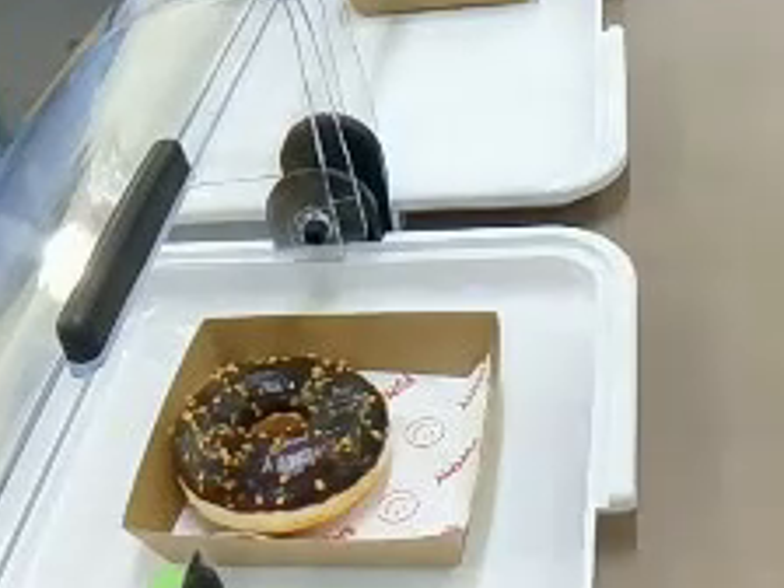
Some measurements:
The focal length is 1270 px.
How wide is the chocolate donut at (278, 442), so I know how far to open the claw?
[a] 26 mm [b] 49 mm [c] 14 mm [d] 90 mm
d
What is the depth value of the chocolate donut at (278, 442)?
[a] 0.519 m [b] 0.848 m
a
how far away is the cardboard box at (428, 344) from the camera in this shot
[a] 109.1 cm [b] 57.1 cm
b
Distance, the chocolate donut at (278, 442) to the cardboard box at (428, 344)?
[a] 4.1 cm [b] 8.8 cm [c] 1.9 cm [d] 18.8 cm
b
